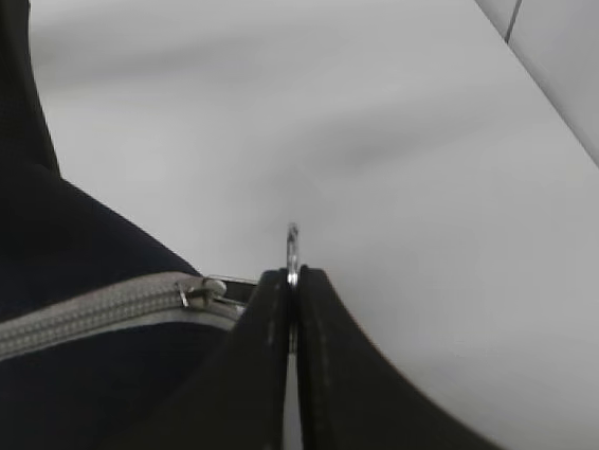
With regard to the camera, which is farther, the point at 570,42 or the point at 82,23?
the point at 82,23

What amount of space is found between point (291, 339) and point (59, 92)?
425mm

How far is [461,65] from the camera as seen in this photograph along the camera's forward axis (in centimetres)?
42.2

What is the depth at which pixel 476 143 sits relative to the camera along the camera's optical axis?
0.378 meters

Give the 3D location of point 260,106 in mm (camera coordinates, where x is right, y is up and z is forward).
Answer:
(-31, 96, 417)

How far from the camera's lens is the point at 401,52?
0.436m

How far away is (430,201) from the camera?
0.355 m

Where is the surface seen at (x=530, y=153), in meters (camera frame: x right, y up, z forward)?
(0.164, 0.051, 0.369)

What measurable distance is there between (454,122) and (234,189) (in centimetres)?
17.3

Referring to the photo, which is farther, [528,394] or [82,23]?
[82,23]

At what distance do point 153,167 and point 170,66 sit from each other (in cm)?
11.3

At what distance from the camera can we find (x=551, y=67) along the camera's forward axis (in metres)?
0.390

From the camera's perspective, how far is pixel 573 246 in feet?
1.082

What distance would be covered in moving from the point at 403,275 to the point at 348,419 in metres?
0.269

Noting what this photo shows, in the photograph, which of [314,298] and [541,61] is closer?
[314,298]

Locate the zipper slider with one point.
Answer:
[207, 292]

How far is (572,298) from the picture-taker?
313mm

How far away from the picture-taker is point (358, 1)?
1.563ft
